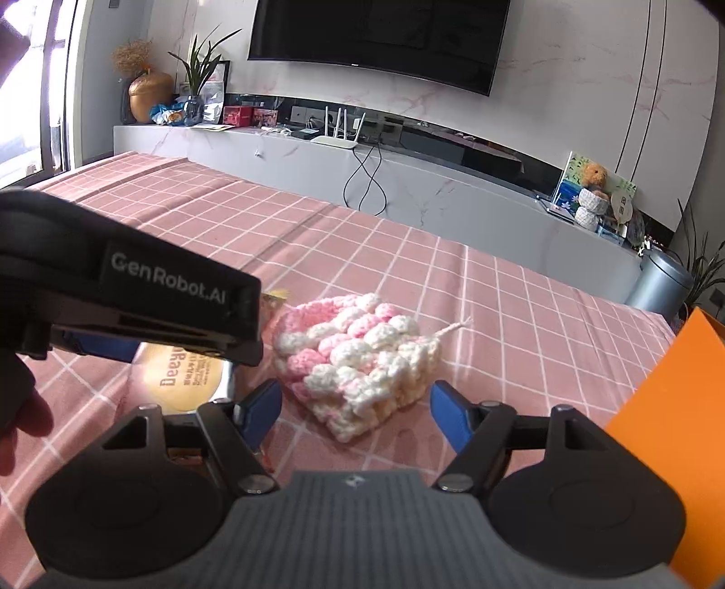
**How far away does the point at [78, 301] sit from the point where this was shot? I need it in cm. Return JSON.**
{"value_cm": 5.8}

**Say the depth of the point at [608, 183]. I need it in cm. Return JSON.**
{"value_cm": 116.1}

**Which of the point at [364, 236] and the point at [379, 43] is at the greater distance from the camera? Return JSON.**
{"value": "point at [379, 43]"}

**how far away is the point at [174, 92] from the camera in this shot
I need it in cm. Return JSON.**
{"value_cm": 165.6}

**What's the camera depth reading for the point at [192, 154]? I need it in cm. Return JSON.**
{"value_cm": 156.6}

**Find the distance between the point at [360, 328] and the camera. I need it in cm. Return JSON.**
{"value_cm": 19.0}

